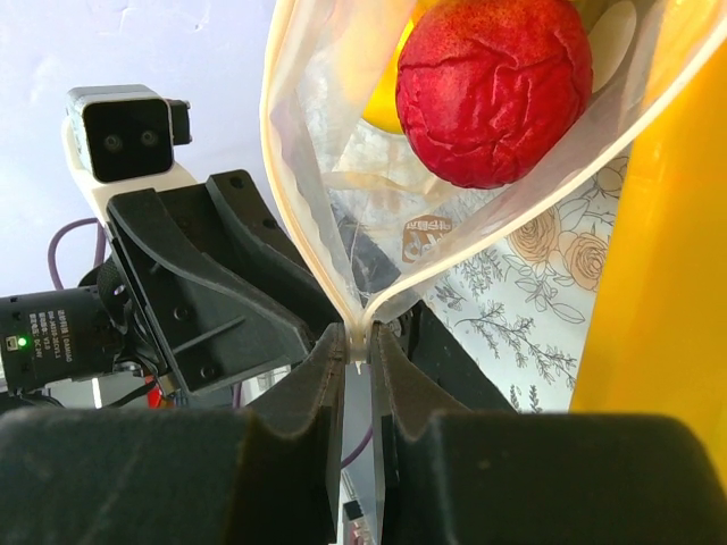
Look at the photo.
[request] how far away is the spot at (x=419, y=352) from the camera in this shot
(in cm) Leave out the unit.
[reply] 39.7
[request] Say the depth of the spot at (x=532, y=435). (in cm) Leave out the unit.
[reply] 3.3
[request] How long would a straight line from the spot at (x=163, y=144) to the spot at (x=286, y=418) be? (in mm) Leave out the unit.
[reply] 205
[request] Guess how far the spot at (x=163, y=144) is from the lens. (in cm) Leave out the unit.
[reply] 23.1
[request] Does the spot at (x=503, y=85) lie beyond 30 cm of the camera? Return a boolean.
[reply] false
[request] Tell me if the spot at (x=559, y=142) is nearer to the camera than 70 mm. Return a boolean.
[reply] false
